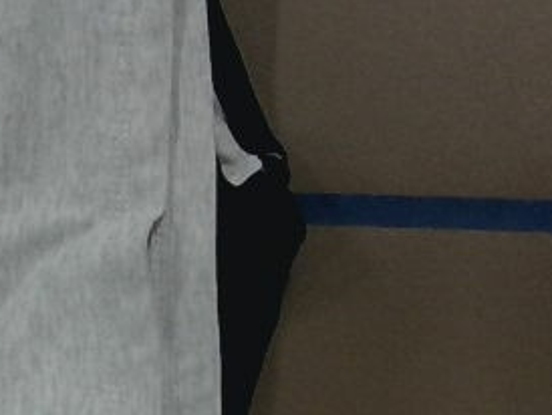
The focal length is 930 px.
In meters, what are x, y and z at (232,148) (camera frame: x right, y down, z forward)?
(-0.014, -0.018, 0.293)

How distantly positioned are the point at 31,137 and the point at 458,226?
0.446 ft

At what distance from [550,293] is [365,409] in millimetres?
64

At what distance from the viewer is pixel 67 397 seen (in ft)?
0.926

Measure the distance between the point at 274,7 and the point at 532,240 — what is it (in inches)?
4.19

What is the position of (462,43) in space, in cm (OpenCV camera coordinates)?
(5.5, -4.9, 29.5)

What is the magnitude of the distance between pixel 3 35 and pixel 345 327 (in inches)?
5.68

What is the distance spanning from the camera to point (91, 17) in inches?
11.93

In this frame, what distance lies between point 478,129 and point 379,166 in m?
0.031

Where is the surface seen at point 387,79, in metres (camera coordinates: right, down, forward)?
(0.034, -0.039, 0.295)

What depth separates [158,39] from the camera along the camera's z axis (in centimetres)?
29.6

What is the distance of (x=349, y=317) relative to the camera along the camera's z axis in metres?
0.285

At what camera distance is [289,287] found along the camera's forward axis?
288mm

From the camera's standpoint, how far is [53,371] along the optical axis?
0.932 ft

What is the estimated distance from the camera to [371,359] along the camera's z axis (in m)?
0.282

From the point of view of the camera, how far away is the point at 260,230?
284mm

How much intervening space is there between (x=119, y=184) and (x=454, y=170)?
102 mm

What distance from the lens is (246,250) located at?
0.285 m
